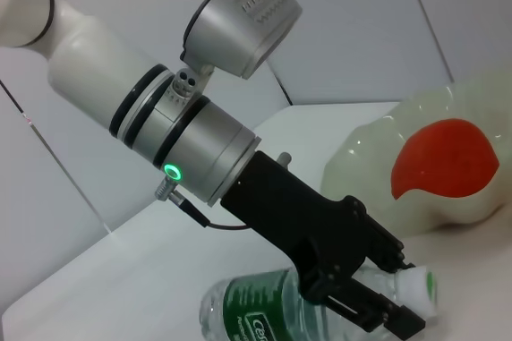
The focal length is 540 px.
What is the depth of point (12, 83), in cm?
81.7
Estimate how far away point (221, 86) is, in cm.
96.3
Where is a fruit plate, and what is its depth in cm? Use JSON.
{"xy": [360, 169], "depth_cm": 54.6}
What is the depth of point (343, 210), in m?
0.32
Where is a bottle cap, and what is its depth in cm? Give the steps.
Pixel: (417, 281)
Endpoints: (416, 268), (416, 313)
Size in the image = 313 - 268 = 45 px
True size ≈ 2.8 cm
Distance from the camera = focal length × true size / size in the image = 540 × 2.8 / 45 = 33.6 cm
